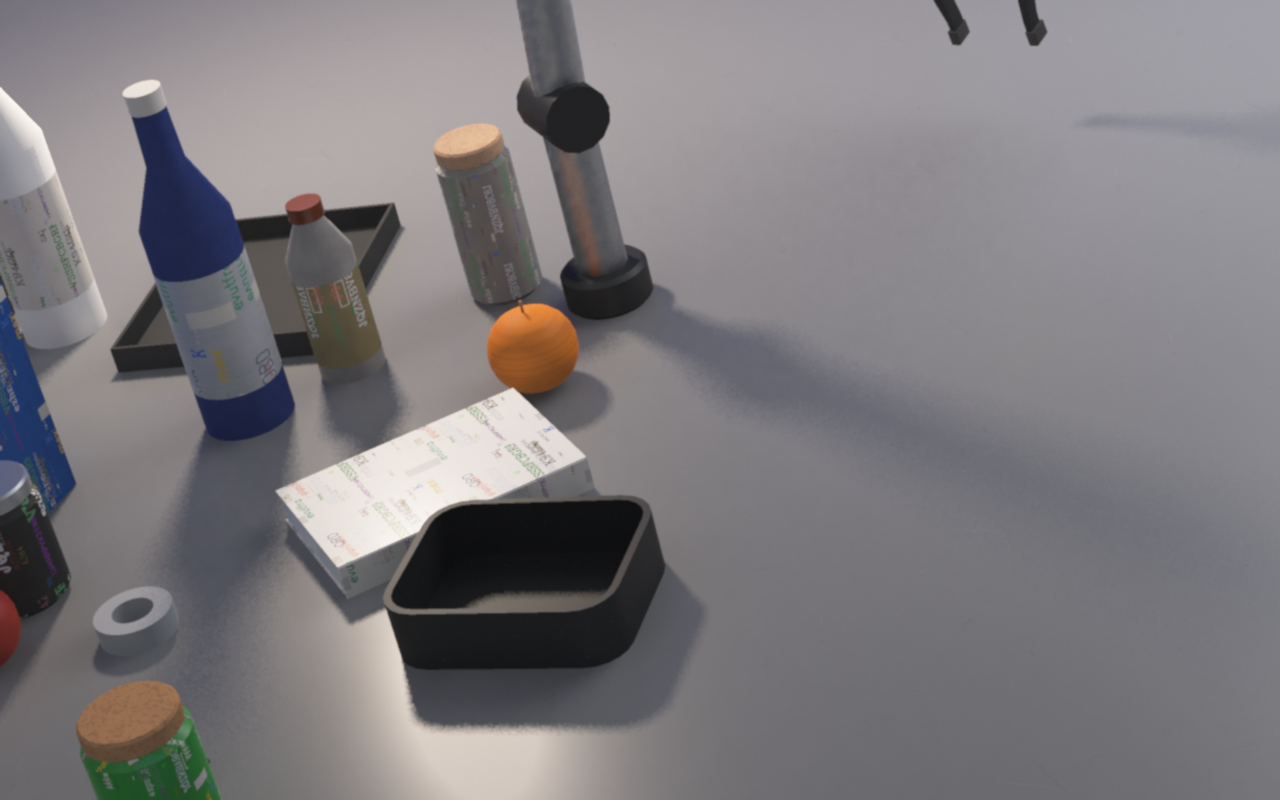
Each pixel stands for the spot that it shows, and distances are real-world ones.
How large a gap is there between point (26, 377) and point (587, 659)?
1.915 feet

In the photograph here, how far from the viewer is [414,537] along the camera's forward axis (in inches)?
81.49

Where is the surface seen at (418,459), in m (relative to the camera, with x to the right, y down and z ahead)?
(-0.169, 0.045, 2.160)

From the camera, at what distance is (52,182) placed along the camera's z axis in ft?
8.111

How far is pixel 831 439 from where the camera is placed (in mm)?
2110

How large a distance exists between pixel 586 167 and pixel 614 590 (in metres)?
0.496

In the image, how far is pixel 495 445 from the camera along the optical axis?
84.77 inches

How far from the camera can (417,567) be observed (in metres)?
2.014

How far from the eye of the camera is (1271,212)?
7.415 feet

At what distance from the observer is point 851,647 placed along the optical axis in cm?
188.0

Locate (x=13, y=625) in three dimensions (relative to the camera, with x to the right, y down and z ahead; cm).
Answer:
(-45.8, 16.5, 206.7)

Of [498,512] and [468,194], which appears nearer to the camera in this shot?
[498,512]

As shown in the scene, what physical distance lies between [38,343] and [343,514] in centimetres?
53.7

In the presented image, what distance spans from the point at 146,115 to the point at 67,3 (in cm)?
117.6

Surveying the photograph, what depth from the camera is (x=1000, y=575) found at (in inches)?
75.34

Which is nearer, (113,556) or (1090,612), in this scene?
(1090,612)

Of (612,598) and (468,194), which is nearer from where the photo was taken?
(612,598)

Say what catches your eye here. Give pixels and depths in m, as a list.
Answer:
- bottle [206, 283]: 2.234 m
